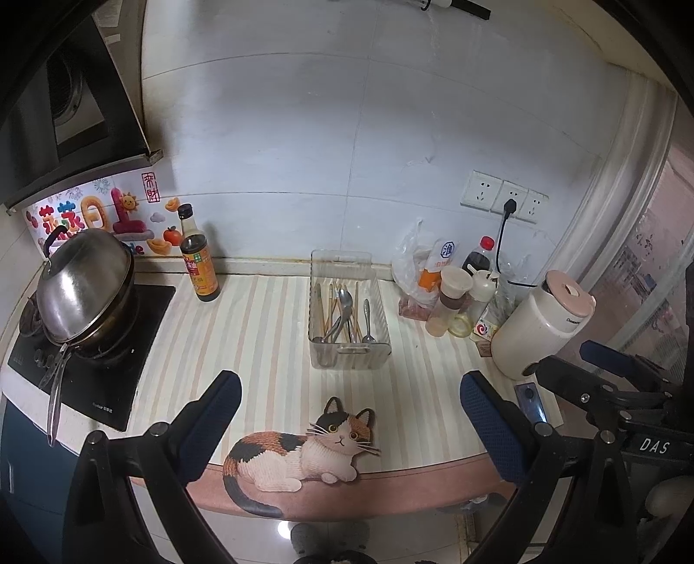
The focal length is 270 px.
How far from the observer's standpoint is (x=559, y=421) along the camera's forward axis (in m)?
0.444

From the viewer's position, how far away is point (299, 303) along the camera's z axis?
2.015 ft

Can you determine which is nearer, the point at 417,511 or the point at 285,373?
the point at 417,511

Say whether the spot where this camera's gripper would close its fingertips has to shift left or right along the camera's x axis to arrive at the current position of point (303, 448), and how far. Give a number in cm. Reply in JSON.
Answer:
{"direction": "left", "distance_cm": 7.6}

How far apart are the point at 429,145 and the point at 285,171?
29.1 cm

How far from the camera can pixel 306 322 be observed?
580 millimetres

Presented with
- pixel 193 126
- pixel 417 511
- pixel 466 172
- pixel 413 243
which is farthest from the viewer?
pixel 413 243

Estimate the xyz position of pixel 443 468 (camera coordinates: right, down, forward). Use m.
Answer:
(0.174, 0.319, 0.384)

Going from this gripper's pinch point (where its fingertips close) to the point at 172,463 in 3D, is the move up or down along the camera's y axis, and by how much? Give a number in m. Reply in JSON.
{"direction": "down", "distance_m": 0.018}

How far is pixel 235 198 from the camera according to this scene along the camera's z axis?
0.511 meters

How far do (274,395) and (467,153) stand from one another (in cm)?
61.7

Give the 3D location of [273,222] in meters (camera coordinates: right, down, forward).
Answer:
(-0.169, -0.161, 0.568)

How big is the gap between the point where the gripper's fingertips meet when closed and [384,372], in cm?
41.3

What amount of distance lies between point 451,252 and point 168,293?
714 mm

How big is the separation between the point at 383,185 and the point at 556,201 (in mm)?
492

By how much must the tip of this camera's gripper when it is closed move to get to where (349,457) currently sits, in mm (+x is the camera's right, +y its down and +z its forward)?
(2, 246, 261)

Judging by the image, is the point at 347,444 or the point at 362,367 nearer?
the point at 347,444

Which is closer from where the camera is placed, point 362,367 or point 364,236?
point 362,367

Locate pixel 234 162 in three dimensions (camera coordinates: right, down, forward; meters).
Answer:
(-0.228, -0.263, 0.448)

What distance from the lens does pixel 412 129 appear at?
16.61 inches

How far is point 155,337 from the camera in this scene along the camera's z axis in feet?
1.587

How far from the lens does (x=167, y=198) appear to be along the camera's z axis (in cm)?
48.2

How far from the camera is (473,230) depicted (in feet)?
1.972

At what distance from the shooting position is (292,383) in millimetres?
478

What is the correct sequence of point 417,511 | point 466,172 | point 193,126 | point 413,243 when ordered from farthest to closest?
point 413,243
point 466,172
point 193,126
point 417,511

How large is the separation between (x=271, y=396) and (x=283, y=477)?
155 mm

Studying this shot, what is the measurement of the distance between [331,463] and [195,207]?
0.597 metres
